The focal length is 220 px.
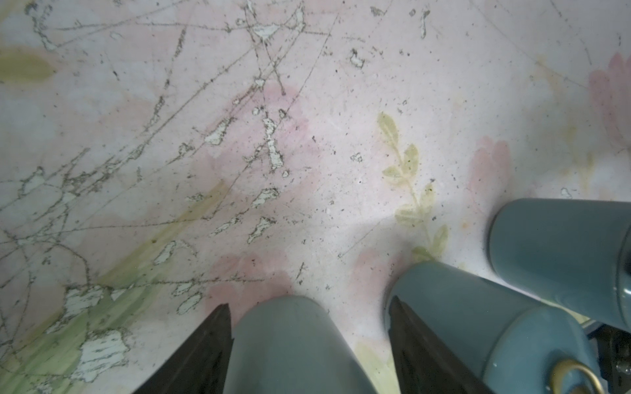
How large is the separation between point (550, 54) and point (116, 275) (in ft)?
1.26

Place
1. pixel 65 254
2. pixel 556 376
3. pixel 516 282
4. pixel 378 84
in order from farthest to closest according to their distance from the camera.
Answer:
pixel 516 282
pixel 378 84
pixel 65 254
pixel 556 376

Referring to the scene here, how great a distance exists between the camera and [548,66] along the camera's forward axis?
0.693 feet

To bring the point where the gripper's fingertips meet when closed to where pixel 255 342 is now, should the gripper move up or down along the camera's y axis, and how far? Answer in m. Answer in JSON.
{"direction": "down", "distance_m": 0.018}

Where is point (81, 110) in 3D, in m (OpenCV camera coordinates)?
(-0.120, -0.039, 0.115)

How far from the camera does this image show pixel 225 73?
13.4 cm

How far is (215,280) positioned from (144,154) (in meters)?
0.08

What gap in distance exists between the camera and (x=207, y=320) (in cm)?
8.3

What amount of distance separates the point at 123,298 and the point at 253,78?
0.14 metres

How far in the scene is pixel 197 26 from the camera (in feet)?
0.42

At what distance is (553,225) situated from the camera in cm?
15.7

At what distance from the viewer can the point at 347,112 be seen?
0.16 metres

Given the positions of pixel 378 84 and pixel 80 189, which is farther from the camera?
pixel 378 84

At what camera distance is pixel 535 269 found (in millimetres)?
162

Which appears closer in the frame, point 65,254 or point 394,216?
point 65,254

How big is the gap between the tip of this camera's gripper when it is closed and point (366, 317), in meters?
0.09

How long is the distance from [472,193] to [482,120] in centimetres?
5.9

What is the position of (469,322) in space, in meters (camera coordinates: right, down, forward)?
(0.080, 0.062, 0.111)

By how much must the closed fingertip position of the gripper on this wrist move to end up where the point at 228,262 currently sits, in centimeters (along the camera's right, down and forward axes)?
(-5.1, -0.9, 4.2)

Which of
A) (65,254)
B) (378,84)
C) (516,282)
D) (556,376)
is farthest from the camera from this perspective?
(516,282)

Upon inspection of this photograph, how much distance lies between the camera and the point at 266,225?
0.468 feet

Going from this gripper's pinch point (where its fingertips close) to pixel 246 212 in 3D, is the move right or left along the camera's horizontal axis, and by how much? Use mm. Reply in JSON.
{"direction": "left", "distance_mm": 41}

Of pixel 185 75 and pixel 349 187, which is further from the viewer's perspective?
pixel 349 187

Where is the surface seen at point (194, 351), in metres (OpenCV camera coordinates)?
(-0.036, 0.046, 0.068)

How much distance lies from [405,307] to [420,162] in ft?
0.38

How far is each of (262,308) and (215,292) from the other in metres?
0.03

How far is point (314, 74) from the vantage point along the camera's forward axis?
14.9 centimetres
